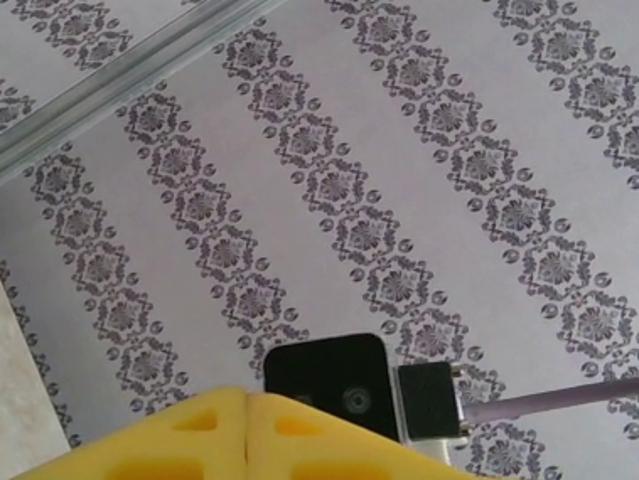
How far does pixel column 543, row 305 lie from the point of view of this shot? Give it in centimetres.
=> Estimated at 65.5 centimetres.
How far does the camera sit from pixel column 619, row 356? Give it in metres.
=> 0.641 metres.
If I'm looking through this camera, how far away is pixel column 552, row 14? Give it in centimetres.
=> I'd estimate 68.9 centimetres.
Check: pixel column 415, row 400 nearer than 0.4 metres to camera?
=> Yes
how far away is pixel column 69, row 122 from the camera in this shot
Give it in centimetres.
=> It's roughly 72.9 centimetres from the lens.
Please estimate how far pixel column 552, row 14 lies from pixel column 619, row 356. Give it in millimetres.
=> They're about 340 millimetres apart.
